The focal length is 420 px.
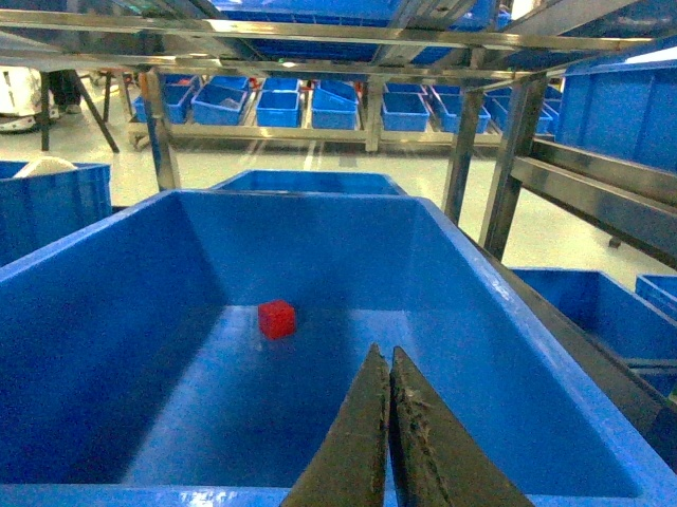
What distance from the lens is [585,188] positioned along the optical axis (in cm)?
64.3

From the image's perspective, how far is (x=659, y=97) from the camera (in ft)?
2.214

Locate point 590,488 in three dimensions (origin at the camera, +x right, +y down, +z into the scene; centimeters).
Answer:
(9.8, 9.1, 17.0)

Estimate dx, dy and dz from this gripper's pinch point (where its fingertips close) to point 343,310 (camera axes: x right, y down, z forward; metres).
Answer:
(-0.014, 0.045, 0.516)

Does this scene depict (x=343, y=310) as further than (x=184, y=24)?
Yes

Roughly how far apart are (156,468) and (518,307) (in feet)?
1.016

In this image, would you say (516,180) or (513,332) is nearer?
(513,332)

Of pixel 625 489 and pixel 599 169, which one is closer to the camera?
pixel 625 489

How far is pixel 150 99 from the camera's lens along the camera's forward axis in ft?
2.914

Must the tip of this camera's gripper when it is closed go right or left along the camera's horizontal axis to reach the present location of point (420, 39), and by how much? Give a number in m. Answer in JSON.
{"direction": "right", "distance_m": 0.061}

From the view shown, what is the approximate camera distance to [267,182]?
3.234 feet

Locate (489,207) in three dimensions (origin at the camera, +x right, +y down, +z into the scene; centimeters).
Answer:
(33.3, -13.1, 98.8)

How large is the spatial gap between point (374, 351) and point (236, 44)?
0.581 metres

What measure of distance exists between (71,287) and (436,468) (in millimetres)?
369

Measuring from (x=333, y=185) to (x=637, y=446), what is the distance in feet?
2.913

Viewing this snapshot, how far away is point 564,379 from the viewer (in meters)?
0.197

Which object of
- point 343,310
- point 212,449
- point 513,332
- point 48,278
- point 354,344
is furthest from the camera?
point 343,310

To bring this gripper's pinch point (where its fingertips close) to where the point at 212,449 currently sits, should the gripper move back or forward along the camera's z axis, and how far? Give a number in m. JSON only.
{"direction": "forward", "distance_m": 0.266}

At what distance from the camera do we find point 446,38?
0.397 metres

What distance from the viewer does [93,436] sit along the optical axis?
36.9cm

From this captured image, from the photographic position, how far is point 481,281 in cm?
30.6

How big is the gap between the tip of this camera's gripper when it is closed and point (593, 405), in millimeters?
132

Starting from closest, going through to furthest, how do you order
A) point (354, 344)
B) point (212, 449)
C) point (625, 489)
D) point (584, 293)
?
point (625, 489), point (212, 449), point (354, 344), point (584, 293)

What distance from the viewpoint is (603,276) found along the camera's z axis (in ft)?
4.008

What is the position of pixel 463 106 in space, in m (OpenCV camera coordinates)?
(0.259, -0.349, 0.932)

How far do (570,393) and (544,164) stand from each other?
0.721 m

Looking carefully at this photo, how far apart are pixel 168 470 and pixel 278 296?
0.300 meters
